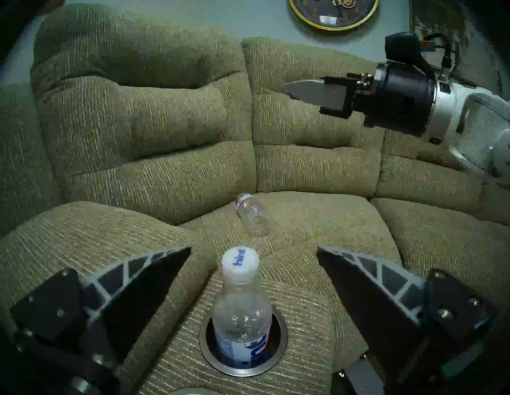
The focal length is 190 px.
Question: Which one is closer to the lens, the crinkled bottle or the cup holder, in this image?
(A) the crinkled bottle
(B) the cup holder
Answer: (B)

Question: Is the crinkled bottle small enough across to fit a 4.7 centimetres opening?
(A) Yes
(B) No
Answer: (B)

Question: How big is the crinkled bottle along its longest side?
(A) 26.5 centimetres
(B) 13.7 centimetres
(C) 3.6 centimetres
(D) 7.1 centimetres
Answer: (B)

